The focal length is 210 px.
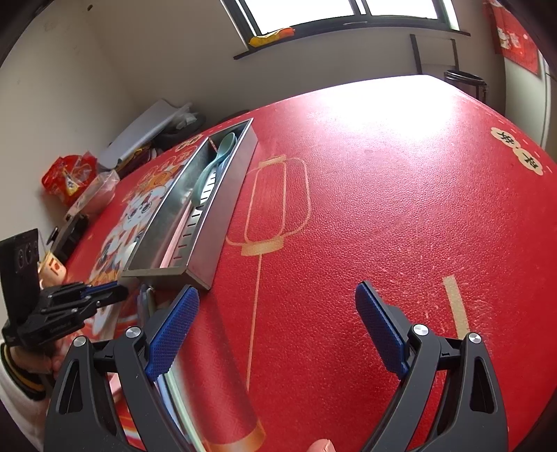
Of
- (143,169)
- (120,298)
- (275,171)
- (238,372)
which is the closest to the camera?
(238,372)

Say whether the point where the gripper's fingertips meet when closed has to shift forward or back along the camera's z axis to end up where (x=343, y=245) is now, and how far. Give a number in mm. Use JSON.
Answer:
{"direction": "forward", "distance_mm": 25}

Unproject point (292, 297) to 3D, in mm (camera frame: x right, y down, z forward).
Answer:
(13, 46, 142)

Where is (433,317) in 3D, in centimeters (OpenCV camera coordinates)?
(9.5, 5.1, 9.4)

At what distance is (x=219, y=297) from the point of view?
165 millimetres

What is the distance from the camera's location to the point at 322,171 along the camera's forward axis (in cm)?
22.1

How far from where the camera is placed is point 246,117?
48.4 cm

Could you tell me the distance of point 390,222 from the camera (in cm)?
14.9

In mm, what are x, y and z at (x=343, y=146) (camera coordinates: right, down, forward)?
(84, -104, 240)

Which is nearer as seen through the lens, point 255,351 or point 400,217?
point 255,351

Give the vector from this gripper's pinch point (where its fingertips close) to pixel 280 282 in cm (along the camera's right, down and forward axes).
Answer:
(0.3, 0.1, 2.5)

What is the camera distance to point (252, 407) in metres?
0.099

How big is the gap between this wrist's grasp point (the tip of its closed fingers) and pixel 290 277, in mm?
27

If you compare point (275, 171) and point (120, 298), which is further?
point (275, 171)

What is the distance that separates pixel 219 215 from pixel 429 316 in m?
0.191

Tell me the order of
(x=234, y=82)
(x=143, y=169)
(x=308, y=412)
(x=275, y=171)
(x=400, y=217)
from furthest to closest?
(x=234, y=82) > (x=143, y=169) > (x=275, y=171) > (x=400, y=217) > (x=308, y=412)

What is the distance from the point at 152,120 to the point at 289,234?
127.6 centimetres

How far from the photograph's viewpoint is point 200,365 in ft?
0.424

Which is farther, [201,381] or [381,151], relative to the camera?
[381,151]

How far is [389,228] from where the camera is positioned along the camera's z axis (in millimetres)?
146

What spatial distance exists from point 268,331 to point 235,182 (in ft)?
0.562

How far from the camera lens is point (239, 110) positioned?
1.135 meters

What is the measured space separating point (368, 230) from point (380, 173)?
7.3 cm

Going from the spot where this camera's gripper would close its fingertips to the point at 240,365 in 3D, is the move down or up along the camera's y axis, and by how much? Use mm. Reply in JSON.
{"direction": "down", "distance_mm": 52}

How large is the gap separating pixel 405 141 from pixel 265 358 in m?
0.262

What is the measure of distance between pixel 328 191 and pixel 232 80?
1.187 metres

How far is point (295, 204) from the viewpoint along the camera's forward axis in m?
0.203
